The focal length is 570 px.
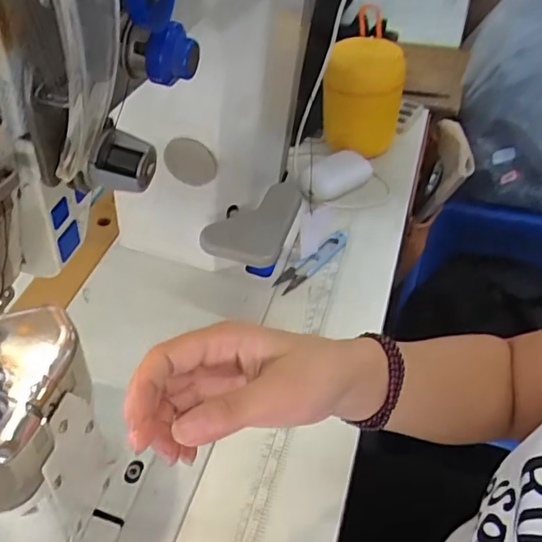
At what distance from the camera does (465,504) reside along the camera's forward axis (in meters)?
0.460

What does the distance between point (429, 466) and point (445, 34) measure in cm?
84.3

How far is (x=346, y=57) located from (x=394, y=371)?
43.6cm

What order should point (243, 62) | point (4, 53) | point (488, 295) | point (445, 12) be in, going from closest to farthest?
point (4, 53), point (243, 62), point (488, 295), point (445, 12)

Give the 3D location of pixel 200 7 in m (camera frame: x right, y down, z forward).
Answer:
(-0.037, -0.136, 0.293)

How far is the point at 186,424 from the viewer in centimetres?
26.2

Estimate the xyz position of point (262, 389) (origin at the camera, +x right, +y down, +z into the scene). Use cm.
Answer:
(-0.4, 5.7, 27.2)

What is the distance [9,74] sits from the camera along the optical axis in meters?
0.174

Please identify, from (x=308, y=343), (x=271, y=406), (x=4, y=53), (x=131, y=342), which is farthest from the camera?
(x=131, y=342)

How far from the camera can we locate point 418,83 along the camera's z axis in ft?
2.620

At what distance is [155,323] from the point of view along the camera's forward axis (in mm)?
546

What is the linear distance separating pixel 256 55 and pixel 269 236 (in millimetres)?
154

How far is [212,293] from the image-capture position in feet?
1.843

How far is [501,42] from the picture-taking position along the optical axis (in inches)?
30.19

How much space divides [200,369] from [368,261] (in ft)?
1.180

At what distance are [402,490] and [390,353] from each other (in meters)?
0.180

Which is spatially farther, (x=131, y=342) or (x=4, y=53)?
(x=131, y=342)

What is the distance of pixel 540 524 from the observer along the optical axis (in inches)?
11.40

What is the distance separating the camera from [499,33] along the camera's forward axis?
30.77 inches

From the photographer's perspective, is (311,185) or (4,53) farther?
(311,185)

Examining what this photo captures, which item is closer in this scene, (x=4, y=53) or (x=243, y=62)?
(x=4, y=53)

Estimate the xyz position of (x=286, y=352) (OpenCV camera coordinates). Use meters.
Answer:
(0.008, 0.041, 0.288)

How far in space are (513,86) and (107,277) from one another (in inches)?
23.09
